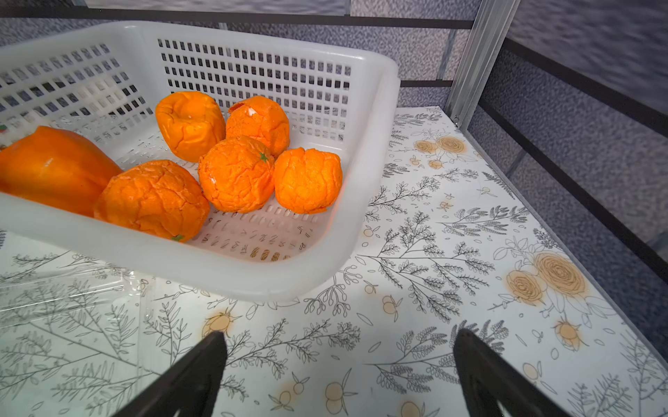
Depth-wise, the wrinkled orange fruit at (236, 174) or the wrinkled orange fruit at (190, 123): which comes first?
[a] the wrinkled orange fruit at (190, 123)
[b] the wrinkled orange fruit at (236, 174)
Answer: b
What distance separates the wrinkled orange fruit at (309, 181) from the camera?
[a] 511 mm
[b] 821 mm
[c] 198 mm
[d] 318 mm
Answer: c
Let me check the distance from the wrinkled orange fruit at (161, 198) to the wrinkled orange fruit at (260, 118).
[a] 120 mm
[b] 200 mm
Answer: a
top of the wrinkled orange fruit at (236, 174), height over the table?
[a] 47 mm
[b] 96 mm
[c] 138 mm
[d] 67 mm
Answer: d
